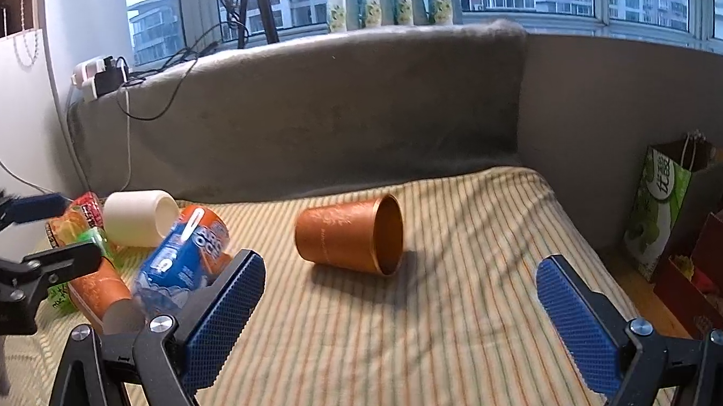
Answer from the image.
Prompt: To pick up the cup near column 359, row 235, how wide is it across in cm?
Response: 5.7 cm

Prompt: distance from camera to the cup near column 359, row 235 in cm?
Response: 25.4 cm

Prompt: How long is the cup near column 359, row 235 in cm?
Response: 9.9 cm

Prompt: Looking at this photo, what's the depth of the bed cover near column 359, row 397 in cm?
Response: 17.3 cm

